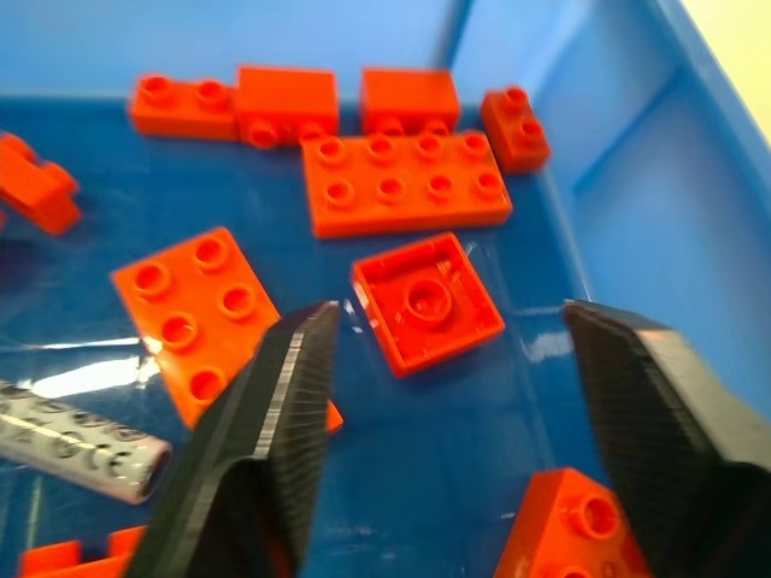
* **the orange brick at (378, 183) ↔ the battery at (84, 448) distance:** 0.101 meters.
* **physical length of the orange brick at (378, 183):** 0.062 meters.
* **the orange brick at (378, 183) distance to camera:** 0.144 meters.
